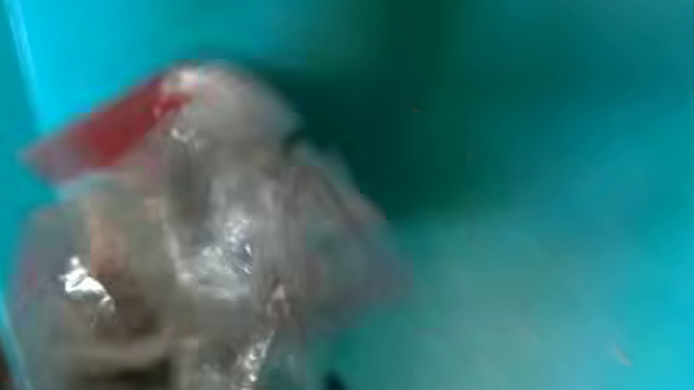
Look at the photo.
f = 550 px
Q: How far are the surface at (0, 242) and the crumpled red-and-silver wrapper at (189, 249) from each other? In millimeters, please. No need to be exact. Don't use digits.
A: Forty-nine millimetres.
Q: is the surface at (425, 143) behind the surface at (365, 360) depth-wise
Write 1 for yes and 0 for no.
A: 0
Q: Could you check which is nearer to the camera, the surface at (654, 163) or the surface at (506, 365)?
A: The surface at (654, 163).
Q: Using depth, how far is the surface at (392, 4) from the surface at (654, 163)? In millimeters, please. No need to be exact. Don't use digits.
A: Fifty-three millimetres.
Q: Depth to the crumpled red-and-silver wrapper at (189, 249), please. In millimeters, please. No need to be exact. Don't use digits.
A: One hundred nine millimetres.
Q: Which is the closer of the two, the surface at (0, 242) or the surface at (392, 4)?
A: The surface at (392, 4).
